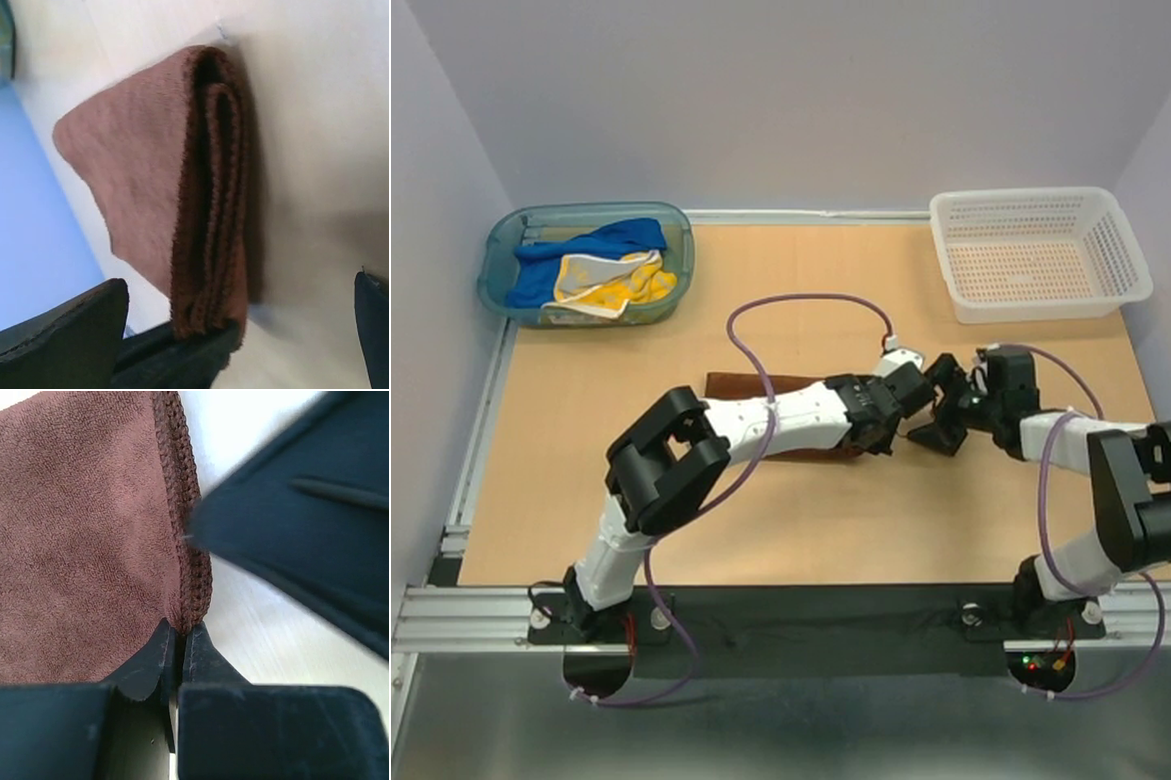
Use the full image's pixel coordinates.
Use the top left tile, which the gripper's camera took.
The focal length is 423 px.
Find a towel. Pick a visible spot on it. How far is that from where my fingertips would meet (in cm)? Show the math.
Where the fingertips would meet: pixel (241, 284), depth ~ 14.9 cm
Towel: pixel (158, 174), depth ~ 23.5 cm
Forward = object depth - fingertip depth = 23.5 - 14.9 = 8.6 cm
Right of the fingertips ~ -4.9 cm
Down from the fingertips ~ -5.0 cm
Distance = sqrt(forward**2 + right**2 + down**2) = sqrt(8.6**2 + (-4.9)**2 + (-5.0)**2) = 11.1 cm
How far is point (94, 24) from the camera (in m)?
0.235
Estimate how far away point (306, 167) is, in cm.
14.2
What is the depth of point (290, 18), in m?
0.117
